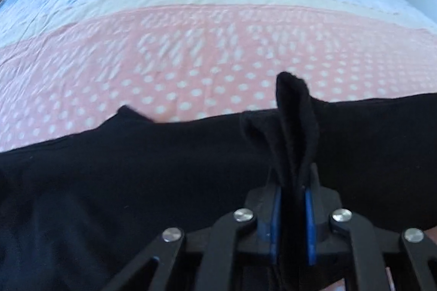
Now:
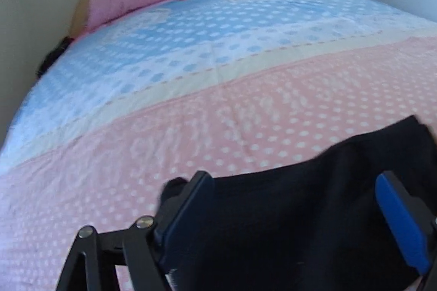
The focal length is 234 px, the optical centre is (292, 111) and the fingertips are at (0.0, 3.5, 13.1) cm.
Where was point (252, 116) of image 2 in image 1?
[286, 41]
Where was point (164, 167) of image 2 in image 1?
[182, 68]
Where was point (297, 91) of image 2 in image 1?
[329, 34]
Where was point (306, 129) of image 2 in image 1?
[342, 68]
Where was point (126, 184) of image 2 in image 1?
[126, 80]
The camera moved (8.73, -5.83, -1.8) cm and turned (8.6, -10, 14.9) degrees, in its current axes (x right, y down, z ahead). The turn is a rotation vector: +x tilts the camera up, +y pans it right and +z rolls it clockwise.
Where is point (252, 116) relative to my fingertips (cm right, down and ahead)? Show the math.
Match in image 1: (286, 41)
Lens distortion: small
Corrected for the turn = (286, 41) rotated by (-8.6, 10, -14.9) degrees = (313, 76)
Disparity in x = 313 - 252 = 61 px
Pixels from centre = 313 - 292 = 21 px
Depth = (focal length * move right - pixels from centre * move ahead) / disparity = (234 * 8.73 - 21 * (-1.8)) / 61 = (2042.82 - (-37.8)) / 61 = 2080.62 / 61 = 34.1 cm
Right of the camera = (x - centre x) * depth / focal length = (252 - 292) * 34.1 / 234 = -5.8 cm
Down from the camera = (y - centre y) * depth / focal length = (116 - 111) * 34.1 / 234 = 0.7 cm
Offset = (right, down, depth) - fingertips = (-5.8, 0.7, 34.1) - (0.0, 3.5, 13.1) = (-5.8, -2.8, 21.0) cm
Between the fingers? no
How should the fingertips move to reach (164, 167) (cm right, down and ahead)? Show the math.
Match in image 1: (182, 68)
Lens distortion: too large to triangulate
Depth ~ 27.0 cm
Right of the camera ~ -16.9 cm
Down from the camera ~ 7.4 cm
Offset = (right, down, depth) - fingertips = (-16.9, 7.4, 27.0) - (0.0, 3.5, 13.1) = (-16.9, 3.9, 13.9) cm
Between the fingers? no
